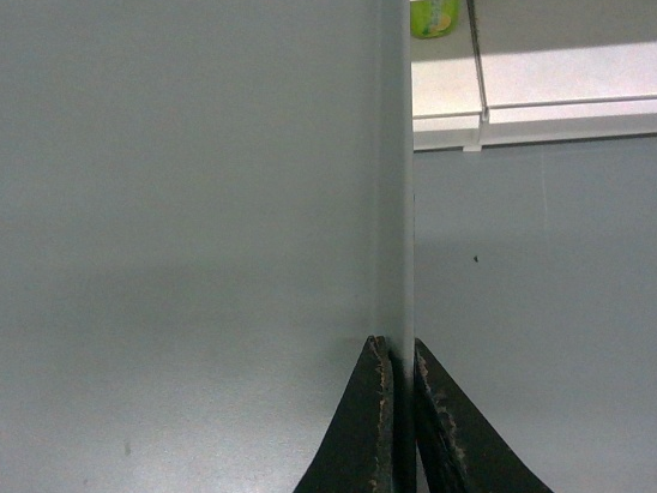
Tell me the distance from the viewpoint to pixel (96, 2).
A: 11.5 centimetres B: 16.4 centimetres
B

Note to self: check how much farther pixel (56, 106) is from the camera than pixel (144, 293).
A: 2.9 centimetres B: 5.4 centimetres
A

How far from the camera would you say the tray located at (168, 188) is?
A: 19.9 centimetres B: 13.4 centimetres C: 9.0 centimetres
B

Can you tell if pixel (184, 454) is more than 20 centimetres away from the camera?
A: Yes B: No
B

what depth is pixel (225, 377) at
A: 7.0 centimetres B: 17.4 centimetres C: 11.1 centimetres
C

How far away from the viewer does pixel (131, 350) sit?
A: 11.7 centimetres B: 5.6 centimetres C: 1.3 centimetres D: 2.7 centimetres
A

